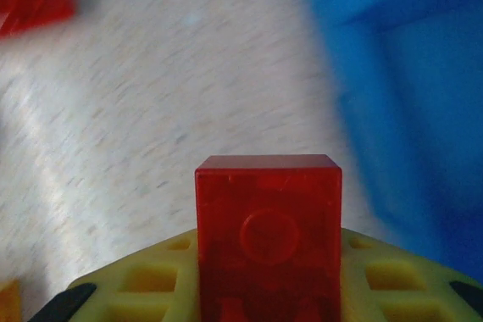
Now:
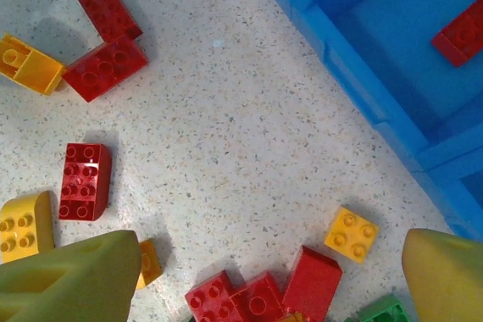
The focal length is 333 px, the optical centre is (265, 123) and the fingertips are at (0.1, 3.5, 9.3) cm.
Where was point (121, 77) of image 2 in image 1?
[26, 24]
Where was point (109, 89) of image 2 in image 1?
[5, 35]
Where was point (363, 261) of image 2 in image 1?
out of view
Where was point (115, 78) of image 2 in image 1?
[16, 22]
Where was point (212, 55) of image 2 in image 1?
[178, 35]
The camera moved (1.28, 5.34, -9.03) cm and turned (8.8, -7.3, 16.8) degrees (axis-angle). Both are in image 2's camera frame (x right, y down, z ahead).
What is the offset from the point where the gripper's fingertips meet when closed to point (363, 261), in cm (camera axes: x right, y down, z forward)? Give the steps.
Same point in image 1: out of view, so can't triangulate
Depth by eye: about 24.6 cm
Right of the camera = (x - centre x) * depth / focal length = (363 - 265) * 24.6 / 333 = 7.2 cm
Down from the camera = (y - centre y) * depth / focal length = (261 - 123) * 24.6 / 333 = 10.2 cm
Offset = (right, down, depth) - fingertips = (7.2, 10.2, 24.6) - (0.1, 3.5, 9.3) = (7.1, 6.7, 15.3) cm
Between the fingers? no
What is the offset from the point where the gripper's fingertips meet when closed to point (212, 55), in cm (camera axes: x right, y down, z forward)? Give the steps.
Same point in image 1: (178, 35)
Lens distortion: small
With the camera's turn undone = (178, 35) rotated by (-8.8, 7.3, -16.8) degrees = (210, 110)
Shift in y = 110 - 55 = 55 px
Pixels from centre = 110 - 123 = -13 px
Depth = (focal length * move down - pixels from centre * move ahead) / shift = (333 * 5.34 - (-13) * (-9.03)) / 55 = (1778.22 - 117.39) / 55 = 1660.83 / 55 = 30.2 cm
Right of the camera = (x - centre x) * depth / focal length = (212 - 265) * 30.2 / 333 = -4.8 cm
Down from the camera = (y - centre y) * depth / focal length = (55 - 123) * 30.2 / 333 = -6.2 cm
Offset = (right, down, depth) - fingertips = (-4.8, -6.2, 30.2) - (0.1, 3.5, 9.3) = (-4.9, -9.7, 20.9) cm
Between the fingers? no
